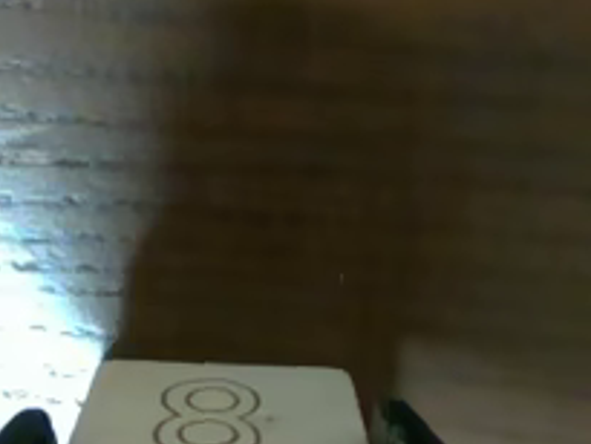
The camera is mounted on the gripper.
What's the depth of the spot at <508, 67> in this frame?
Approximately 0.11 metres.

Estimate how far from the lens the spot at <451, 154> is.
Depth: 0.11 metres.

Let me check the distance from the spot at <451, 154> to the spot at <301, 379>.
I'd say 0.03 metres.

What depth would a depth sensor at the camera report for the spot at <301, 379>?
Approximately 0.11 metres.

